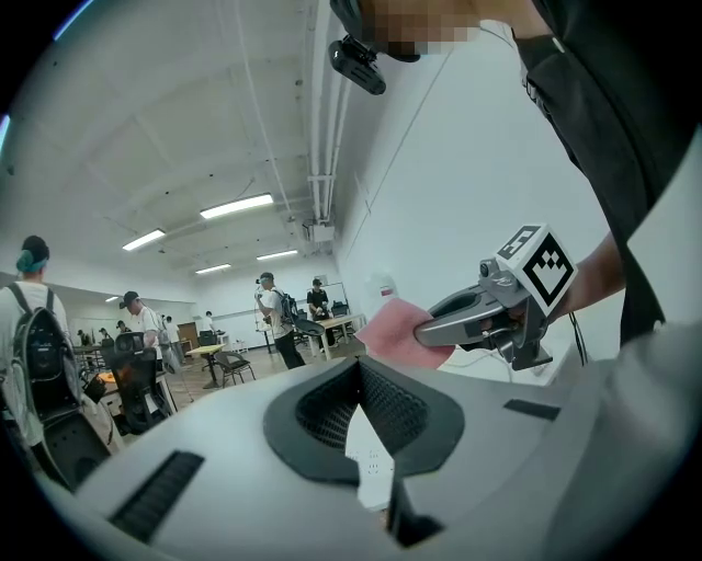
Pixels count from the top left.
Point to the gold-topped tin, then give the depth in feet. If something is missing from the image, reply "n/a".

n/a

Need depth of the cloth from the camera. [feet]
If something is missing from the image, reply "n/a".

0.6

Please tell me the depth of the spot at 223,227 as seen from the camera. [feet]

11.0

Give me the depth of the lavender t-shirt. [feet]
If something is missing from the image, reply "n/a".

n/a

